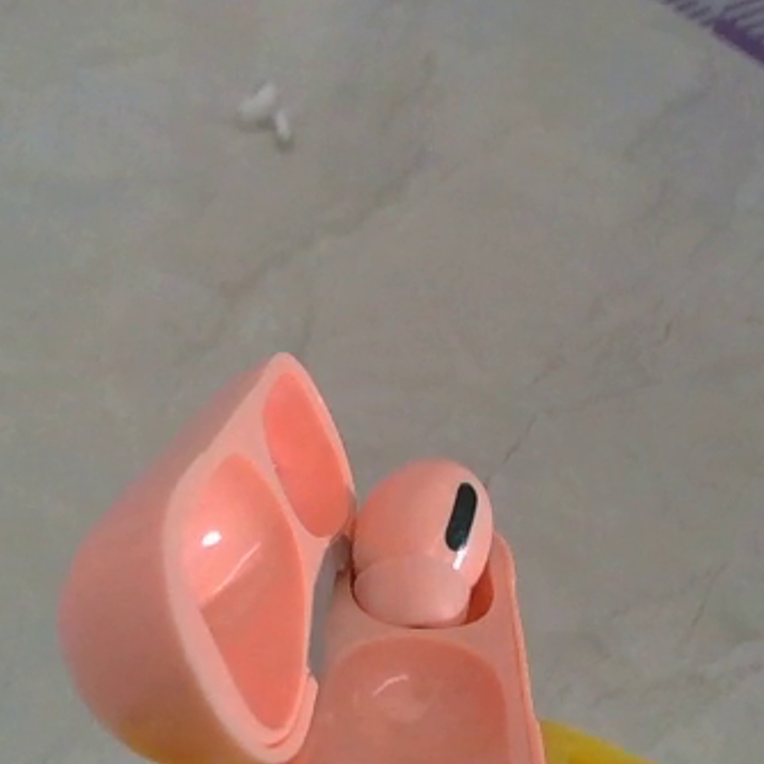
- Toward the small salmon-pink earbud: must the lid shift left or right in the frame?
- right
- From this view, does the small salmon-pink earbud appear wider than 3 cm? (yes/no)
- no
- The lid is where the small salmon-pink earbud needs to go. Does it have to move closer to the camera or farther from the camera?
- closer
